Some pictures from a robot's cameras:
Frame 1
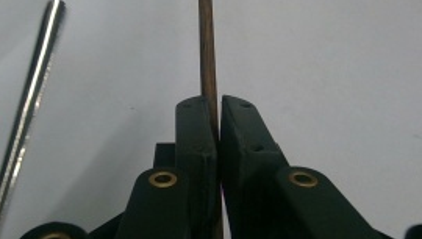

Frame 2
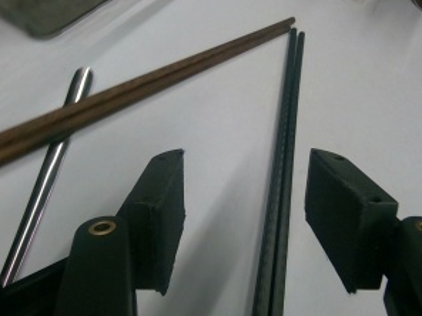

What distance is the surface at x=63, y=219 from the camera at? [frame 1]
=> 13.2 cm
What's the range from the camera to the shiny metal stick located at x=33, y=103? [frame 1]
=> 14.8 cm
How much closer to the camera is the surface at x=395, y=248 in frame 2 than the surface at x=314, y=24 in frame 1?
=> 14.3 cm
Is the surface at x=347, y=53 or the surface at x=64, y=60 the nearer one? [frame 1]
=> the surface at x=64, y=60
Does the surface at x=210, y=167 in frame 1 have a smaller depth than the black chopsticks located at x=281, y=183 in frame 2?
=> yes
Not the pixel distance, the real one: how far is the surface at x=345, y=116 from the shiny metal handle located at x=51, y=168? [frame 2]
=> 16.9 cm
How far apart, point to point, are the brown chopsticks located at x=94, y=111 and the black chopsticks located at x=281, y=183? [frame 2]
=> 10.4 cm
